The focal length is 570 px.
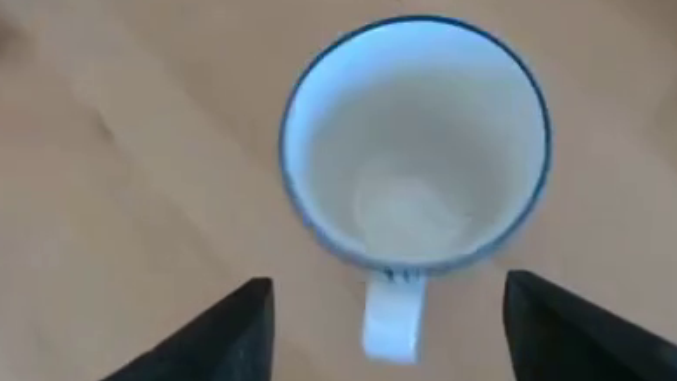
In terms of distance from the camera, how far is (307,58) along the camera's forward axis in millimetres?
305

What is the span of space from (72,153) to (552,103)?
0.254 meters

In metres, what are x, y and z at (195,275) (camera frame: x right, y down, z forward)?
(-0.072, 0.043, 0.284)

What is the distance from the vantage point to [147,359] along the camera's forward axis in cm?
7.1

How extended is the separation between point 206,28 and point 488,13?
153 mm

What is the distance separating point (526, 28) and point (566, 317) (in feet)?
0.792

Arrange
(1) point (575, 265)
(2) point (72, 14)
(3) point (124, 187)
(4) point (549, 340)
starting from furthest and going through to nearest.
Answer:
(2) point (72, 14)
(3) point (124, 187)
(1) point (575, 265)
(4) point (549, 340)

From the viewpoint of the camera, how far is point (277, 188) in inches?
11.41

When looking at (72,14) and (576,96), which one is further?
(72,14)

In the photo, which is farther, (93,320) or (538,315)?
(93,320)

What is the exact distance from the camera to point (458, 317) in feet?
0.863

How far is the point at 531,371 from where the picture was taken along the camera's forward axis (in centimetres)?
9.3

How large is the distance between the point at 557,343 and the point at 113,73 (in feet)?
0.970

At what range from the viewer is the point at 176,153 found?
0.988 feet

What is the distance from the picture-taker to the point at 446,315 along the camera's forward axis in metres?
0.264

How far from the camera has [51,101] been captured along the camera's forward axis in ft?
1.046

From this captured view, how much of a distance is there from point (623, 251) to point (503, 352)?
0.239 feet

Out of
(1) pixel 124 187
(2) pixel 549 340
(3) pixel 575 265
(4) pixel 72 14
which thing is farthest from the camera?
(4) pixel 72 14

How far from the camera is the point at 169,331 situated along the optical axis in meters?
0.279

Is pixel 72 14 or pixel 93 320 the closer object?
pixel 93 320

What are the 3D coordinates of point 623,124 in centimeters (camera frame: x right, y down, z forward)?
(13.8, -3.2, 27.5)

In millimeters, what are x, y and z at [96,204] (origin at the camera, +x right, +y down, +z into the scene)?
(-128, 7, 300)

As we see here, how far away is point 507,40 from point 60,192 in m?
0.249
